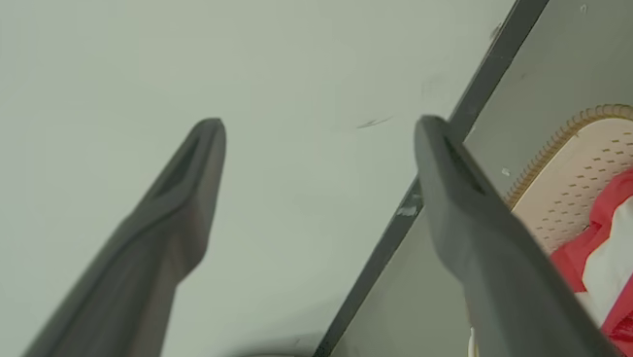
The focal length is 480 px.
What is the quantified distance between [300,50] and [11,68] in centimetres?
35.3

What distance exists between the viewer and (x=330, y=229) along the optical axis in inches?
37.74

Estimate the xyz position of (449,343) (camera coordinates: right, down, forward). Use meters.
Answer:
(0.217, 0.265, 0.830)

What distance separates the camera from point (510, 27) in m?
0.672

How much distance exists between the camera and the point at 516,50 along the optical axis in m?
0.698

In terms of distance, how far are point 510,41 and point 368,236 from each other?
47.8 centimetres

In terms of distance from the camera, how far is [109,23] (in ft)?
1.850

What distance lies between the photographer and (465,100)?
0.771m

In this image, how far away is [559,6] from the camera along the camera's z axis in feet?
2.037

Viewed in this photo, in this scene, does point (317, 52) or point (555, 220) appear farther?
point (317, 52)

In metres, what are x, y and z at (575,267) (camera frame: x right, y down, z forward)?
(0.252, 0.085, 0.490)

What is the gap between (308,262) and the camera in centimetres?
99.5

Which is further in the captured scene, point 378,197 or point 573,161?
point 378,197

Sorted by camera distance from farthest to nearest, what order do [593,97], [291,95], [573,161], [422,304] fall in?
[422,304], [291,95], [593,97], [573,161]

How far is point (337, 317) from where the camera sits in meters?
1.097

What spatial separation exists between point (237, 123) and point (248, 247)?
0.294m

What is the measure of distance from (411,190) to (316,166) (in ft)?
0.644

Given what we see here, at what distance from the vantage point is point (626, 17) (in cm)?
52.7

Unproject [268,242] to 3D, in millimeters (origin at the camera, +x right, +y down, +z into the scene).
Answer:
(-89, 118, 929)

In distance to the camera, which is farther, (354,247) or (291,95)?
(354,247)

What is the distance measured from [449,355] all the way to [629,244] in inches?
19.03

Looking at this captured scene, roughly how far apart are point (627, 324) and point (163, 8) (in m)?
0.566

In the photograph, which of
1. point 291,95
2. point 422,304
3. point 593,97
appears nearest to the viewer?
point 593,97
